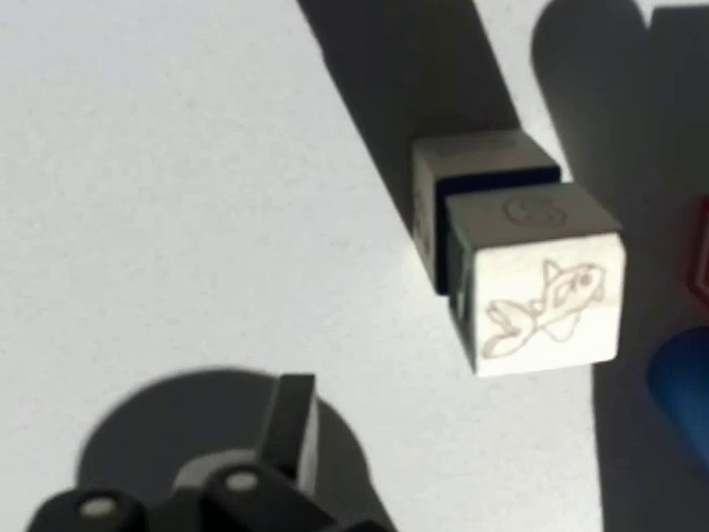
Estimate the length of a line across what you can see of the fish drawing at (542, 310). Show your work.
Actual span ≈ 2.9 cm
Opposite edges: (483, 354), (600, 268)
Span in the image = √((600 − 483)² + (354 − 268)²) = 145 px
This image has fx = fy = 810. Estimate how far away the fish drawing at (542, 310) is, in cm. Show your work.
Distance from the camera = focal length × actual span ÷ span in the image = 810 × 2.9 ÷ 145 = 16.2 cm
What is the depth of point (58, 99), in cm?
18.7
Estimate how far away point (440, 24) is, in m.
0.19
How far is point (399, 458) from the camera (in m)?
0.25
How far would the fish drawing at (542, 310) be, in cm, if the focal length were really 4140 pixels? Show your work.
Distance from the camera = focal length × actual span ÷ span in the image = 4140 × 2.9 ÷ 145 = 82.8 cm
